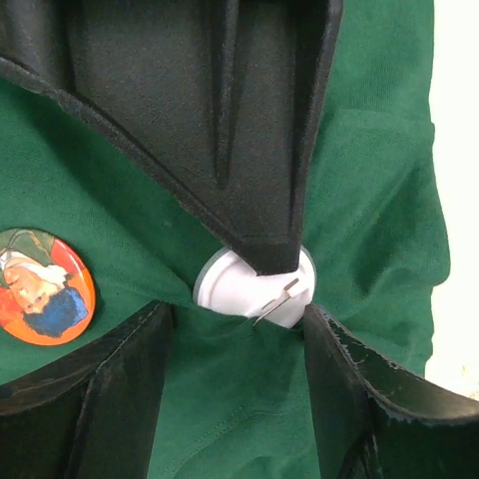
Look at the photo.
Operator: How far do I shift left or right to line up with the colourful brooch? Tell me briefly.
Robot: Maybe 72 millimeters left.
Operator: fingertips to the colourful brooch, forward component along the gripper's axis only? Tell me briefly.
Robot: Approximately 9 millimeters.
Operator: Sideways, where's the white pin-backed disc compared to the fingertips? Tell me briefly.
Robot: I'd say 2 millimeters left.
